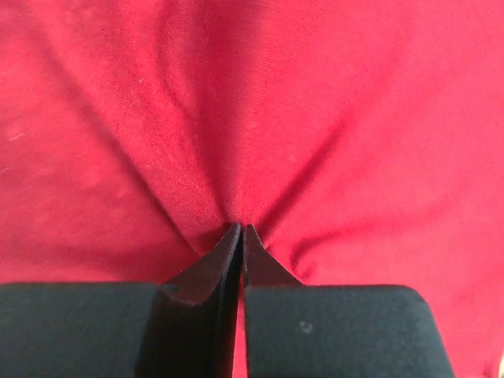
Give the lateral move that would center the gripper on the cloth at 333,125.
right: 4.8 centimeters
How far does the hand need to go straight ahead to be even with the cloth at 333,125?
4.9 centimeters
